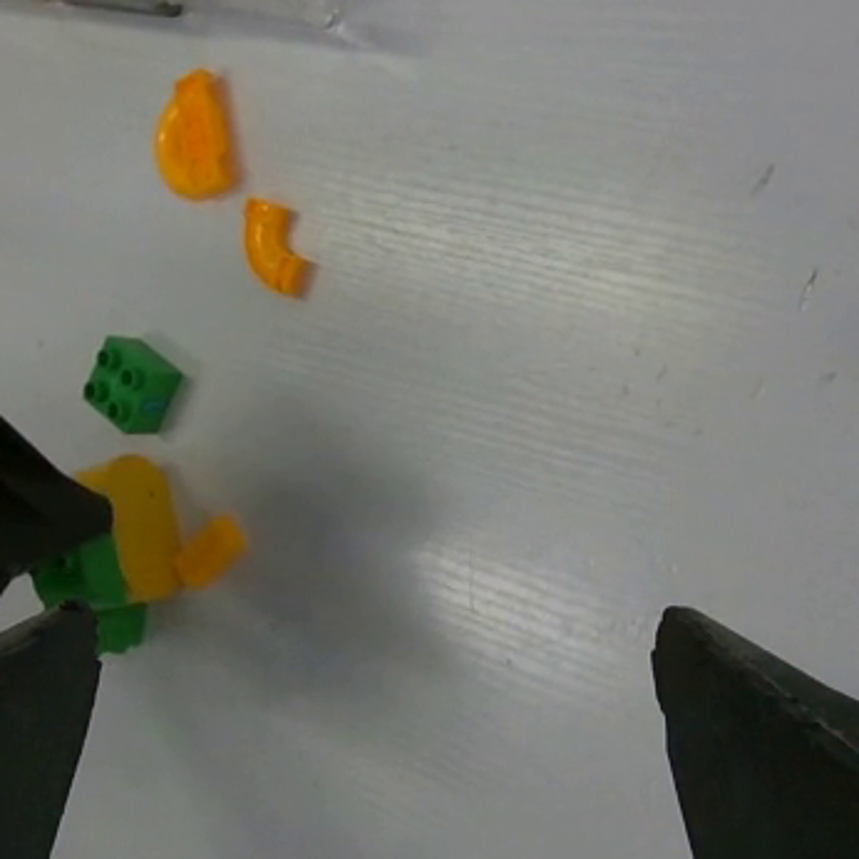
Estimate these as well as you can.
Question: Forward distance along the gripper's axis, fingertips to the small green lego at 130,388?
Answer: 21.9 cm along the approach axis.

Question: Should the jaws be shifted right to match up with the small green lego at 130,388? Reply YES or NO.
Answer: NO.

